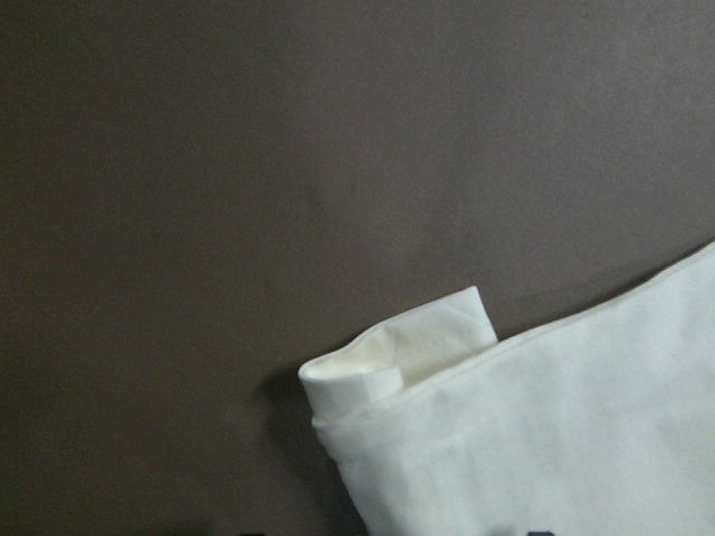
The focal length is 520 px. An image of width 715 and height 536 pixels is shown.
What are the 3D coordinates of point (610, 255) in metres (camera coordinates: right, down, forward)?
(0.082, -0.005, 0.168)

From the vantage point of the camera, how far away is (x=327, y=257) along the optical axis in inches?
6.32

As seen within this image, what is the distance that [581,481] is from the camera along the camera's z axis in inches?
6.58

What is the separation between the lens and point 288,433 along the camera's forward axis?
0.162m

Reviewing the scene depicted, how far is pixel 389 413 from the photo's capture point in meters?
0.152

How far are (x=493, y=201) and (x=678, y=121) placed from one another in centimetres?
6.8

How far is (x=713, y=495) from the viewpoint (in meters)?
0.171

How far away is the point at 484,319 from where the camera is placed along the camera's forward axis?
0.528ft

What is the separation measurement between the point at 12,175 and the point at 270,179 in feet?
0.245

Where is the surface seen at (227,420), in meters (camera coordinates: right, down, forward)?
(-0.040, 0.046, 0.160)

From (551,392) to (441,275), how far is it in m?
0.051

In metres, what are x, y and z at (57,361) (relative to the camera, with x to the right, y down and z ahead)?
(-0.089, 0.027, 0.154)

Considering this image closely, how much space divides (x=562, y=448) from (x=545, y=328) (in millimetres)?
39

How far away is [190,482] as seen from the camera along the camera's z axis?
15.9cm

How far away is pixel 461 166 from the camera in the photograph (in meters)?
0.164

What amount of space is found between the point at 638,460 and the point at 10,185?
213 millimetres

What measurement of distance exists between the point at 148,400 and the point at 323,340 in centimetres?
5.6

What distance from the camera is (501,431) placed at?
0.162m
